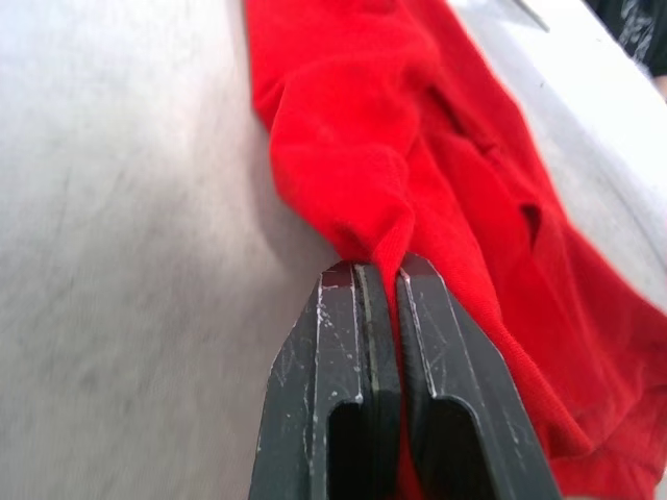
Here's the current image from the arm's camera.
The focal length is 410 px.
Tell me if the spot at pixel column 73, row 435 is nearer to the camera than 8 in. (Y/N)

Y

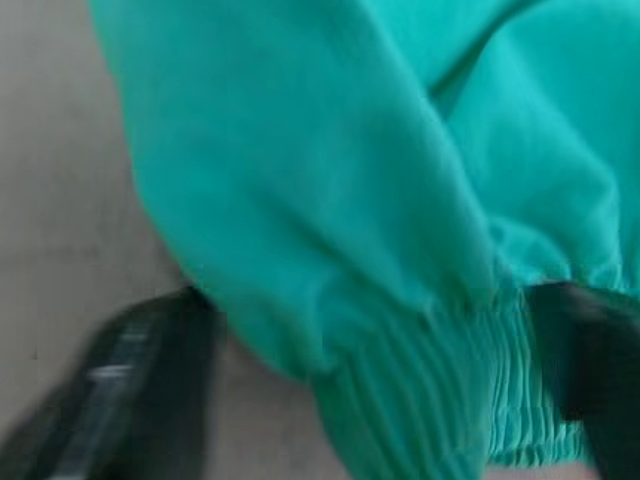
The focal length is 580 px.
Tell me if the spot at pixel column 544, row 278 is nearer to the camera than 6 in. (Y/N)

Y

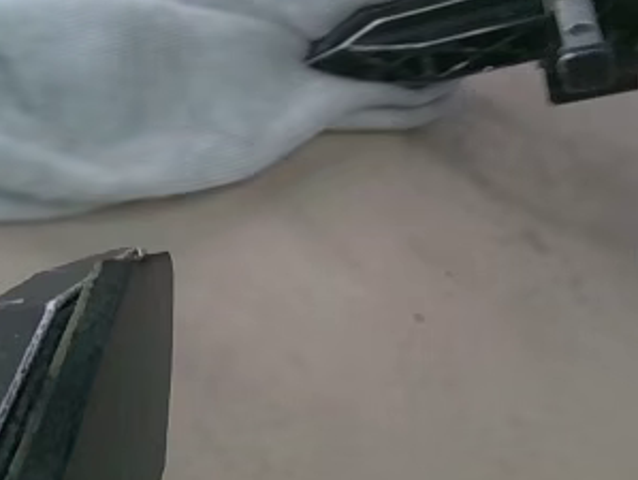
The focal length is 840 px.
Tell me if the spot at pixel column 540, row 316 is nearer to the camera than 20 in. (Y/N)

Y

